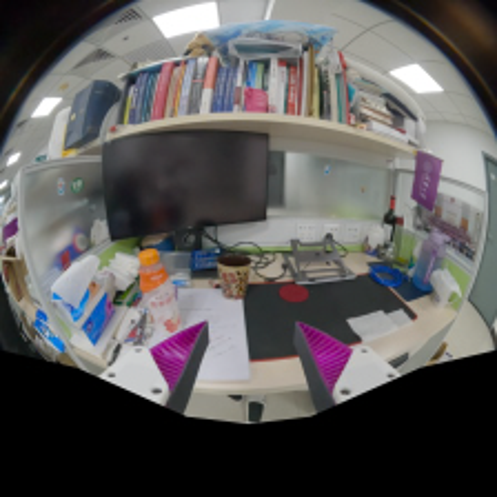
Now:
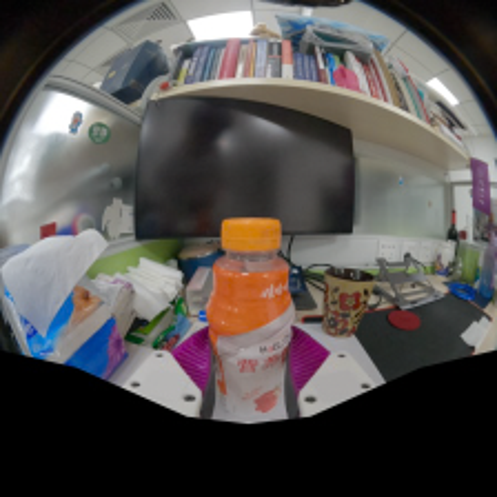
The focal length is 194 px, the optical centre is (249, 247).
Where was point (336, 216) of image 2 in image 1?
[249, 209]
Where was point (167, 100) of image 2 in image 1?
[116, 141]
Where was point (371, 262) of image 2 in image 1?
[291, 241]
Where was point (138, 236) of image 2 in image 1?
[112, 238]
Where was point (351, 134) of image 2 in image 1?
[269, 138]
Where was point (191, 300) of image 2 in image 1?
hidden
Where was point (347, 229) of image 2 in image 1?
[261, 218]
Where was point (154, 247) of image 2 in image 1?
[124, 242]
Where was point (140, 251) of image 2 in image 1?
[115, 247]
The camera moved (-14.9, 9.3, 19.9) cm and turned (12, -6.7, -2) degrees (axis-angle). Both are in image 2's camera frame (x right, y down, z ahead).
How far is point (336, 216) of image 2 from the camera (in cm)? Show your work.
In image 1: (249, 209)
Lens distortion: too large to triangulate
Depth by eye ~ 47.8 cm
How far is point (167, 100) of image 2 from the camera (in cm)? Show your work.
In image 1: (116, 141)
Lens distortion: too large to triangulate
Depth by eye ~ 31.0 cm
